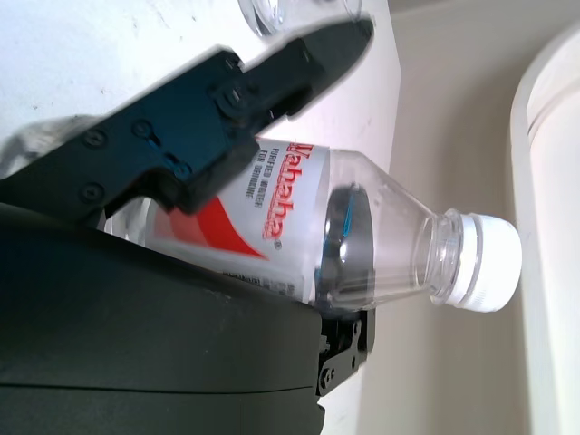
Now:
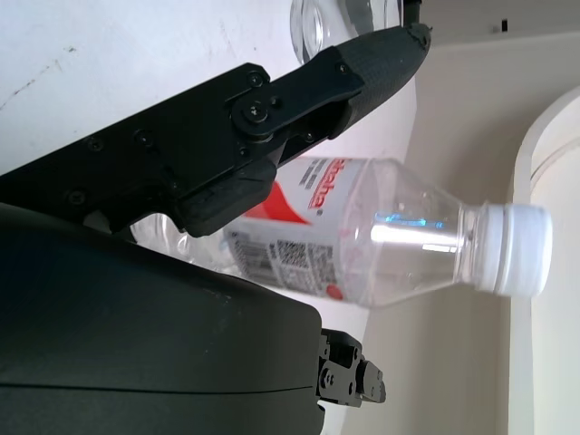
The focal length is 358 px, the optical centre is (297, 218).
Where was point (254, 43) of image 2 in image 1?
[191, 12]
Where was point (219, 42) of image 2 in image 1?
[146, 12]
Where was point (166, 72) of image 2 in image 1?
[80, 49]
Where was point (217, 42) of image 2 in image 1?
[144, 12]
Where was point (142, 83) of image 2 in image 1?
[50, 65]
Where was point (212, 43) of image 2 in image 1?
[137, 14]
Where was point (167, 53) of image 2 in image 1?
[77, 28]
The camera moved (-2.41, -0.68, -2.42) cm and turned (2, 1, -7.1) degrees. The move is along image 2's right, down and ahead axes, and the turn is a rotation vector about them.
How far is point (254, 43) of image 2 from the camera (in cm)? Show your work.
Match in image 1: (191, 12)
Lens distortion: small
With the camera's turn undone = (191, 12) rotated by (-2, -1, 7.1) degrees = (212, 16)
Parallax in x = 212 - 254 = -42 px
Pixels from centre = 212 - 297 = -85 px
Depth = (focal length × move right - pixels from centre × move ahead) / parallax = (358 × (-2.41) - (-85) × (-2.42)) / (-42) = (-862.78 - 205.7) / (-42) = -1068.48 / (-42) = 25.4 cm
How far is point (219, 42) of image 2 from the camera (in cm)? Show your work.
Match in image 1: (146, 12)
Lens distortion: small
With the camera's turn undone = (146, 12) rotated by (-2, -1, 7.1) degrees = (167, 10)
Parallax in x = 167 - 219 = -52 px
Pixels from centre = 167 - 297 = -130 px
Depth = (focal length × move right - pixels from centre × move ahead) / parallax = (358 × (-2.41) - (-130) × (-2.42)) / (-52) = (-862.78 - 314.6) / (-52) = -1177.38 / (-52) = 22.6 cm
